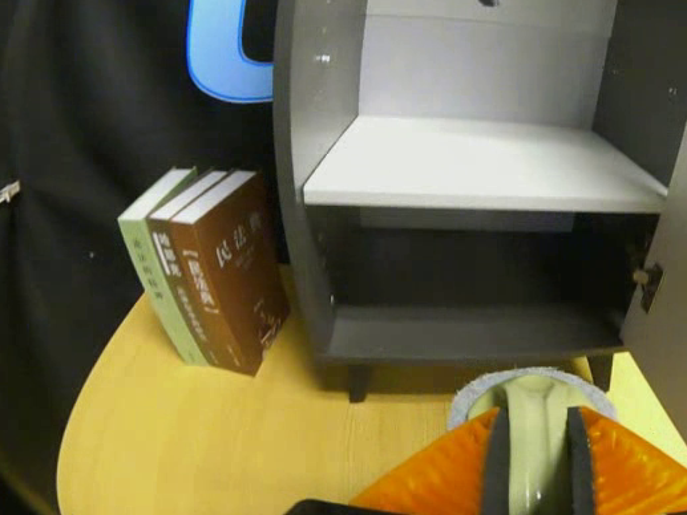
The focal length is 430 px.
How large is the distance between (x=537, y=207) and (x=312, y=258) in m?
0.220

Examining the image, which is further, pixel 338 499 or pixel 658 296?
pixel 338 499

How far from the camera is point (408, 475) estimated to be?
99 millimetres

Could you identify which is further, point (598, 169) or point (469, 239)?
point (469, 239)

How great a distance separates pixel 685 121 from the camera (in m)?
0.279

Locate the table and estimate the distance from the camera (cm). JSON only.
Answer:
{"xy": [222, 459], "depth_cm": 47.6}

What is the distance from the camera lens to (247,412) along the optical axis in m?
0.542

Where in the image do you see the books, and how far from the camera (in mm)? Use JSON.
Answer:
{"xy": [207, 266], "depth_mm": 495}

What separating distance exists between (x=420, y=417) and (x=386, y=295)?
0.182 metres

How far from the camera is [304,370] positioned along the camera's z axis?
1.961 feet

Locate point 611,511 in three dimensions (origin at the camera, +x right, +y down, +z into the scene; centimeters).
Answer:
(4.7, 6.5, 6.3)

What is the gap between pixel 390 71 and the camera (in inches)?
21.86

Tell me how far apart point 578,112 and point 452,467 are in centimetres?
61.1

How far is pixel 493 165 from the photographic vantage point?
39.8cm

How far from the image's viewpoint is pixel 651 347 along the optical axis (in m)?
0.341

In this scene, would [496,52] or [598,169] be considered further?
[496,52]

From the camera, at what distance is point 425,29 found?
51.0 cm

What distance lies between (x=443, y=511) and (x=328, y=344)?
39.0 cm

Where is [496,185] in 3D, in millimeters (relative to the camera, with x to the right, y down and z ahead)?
(133, -73, 351)
